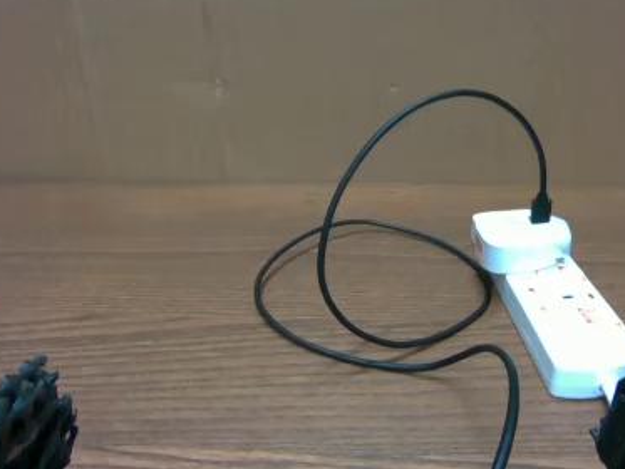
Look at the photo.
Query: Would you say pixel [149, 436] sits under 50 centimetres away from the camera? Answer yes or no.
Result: yes
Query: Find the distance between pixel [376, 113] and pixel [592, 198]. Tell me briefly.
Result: From pixel [376, 113] to pixel [592, 198] it is 24.9 centimetres.
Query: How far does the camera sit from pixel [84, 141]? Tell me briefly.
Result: Pixel [84, 141] is at a depth of 65.2 centimetres.
